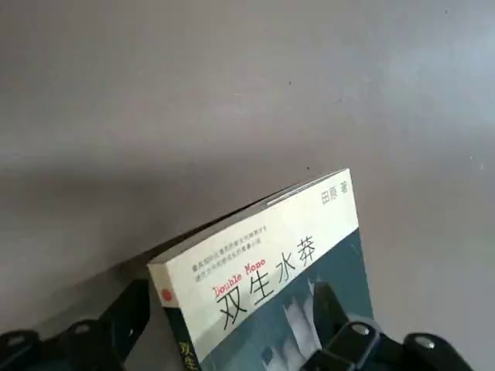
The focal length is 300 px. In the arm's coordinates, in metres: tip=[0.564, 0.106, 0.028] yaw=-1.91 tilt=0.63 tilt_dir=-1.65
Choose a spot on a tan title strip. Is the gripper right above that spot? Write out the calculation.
Tan title strip: pixel (263, 254)
Going straight down, the gripper lands at: (233, 287)
Error right in the image ≈ 0.022 m
Error up in the image ≈ 0.014 m
Image right, in the arm's axes = (cos(yaw), sin(yaw)) = (cos(-1.91), sin(-1.91)) = (-0.333, -0.943)
Image up, in the arm's axes = (-sin(yaw), cos(yaw)) = (0.943, -0.333)
Move = error right × image right + error up × image up = 0.022 × (-0.333, -0.943) + 0.014 × (0.943, -0.333) = (0.006, -0.025) m
Goal = tip + move = (0.564, 0.106) + (0.006, -0.025) = (0.570, 0.081) m
Length of the move = √(0.006² + (-0.025)²) = 0.026 m
Lined up (within 0.02 m)? 0.026 ≥ 0.02, so no
